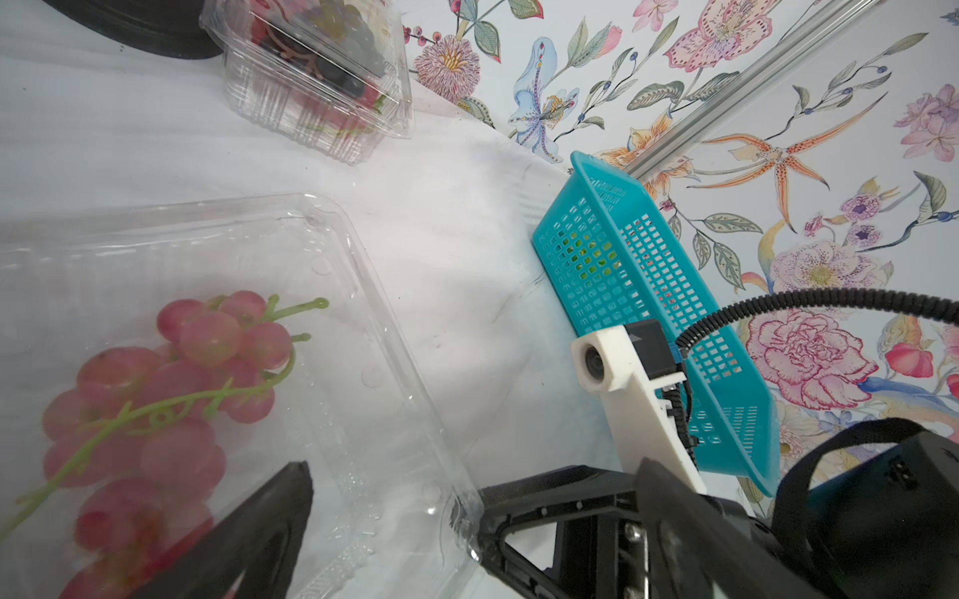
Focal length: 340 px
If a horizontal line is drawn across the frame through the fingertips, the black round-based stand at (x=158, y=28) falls above it.
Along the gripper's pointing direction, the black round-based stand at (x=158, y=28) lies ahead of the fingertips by 0.19m.
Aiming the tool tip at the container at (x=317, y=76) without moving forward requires 0.10m left and 0.11m up.
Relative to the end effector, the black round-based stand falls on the left.
